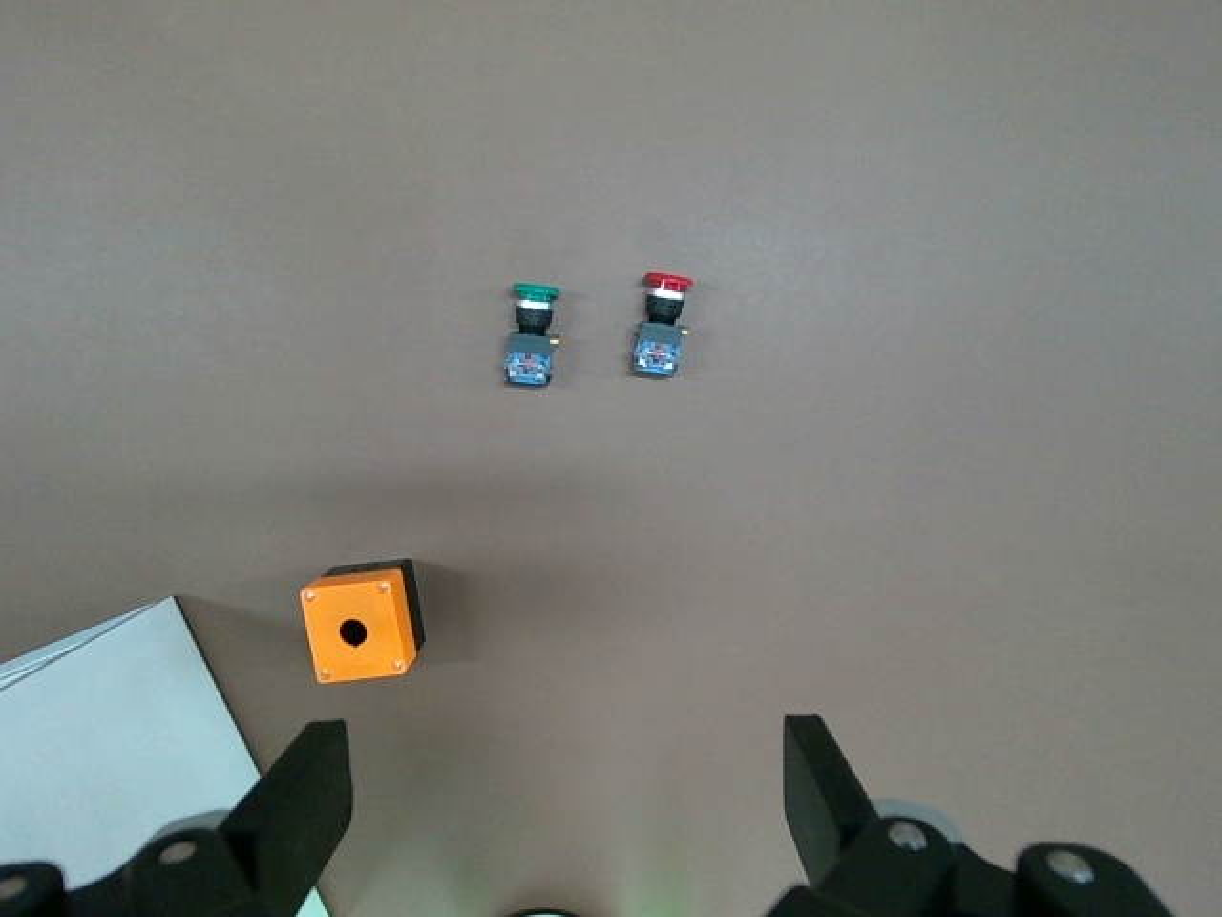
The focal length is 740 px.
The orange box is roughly 86 mm across.
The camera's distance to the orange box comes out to 572 mm.
